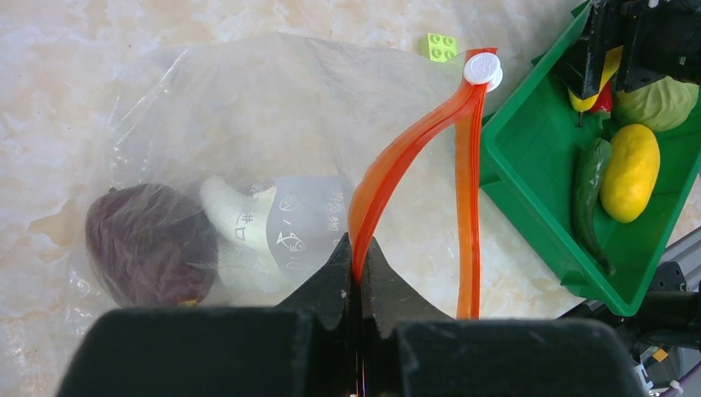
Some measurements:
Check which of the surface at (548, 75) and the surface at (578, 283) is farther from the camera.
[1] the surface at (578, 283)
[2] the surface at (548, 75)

[2] the surface at (548, 75)

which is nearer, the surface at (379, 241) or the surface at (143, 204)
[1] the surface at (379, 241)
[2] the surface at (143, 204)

[2] the surface at (143, 204)

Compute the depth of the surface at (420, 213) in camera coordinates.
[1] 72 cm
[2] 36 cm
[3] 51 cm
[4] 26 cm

[2] 36 cm

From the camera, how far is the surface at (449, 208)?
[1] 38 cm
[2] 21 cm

[1] 38 cm

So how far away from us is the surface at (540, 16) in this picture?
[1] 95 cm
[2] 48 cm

[2] 48 cm

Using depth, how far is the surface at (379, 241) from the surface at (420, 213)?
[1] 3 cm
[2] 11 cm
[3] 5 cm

[3] 5 cm

